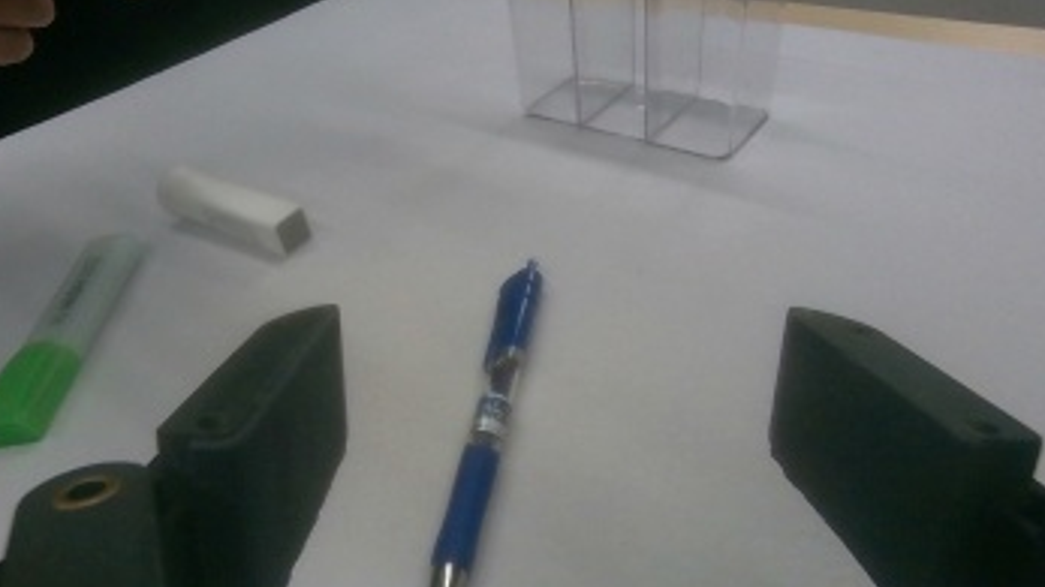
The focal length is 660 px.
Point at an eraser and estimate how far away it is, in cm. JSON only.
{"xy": [233, 212], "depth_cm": 31.0}
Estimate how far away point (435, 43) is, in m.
0.49
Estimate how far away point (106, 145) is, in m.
0.43
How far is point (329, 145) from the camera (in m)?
0.39
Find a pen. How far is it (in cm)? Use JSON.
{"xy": [492, 398], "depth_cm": 21.6}
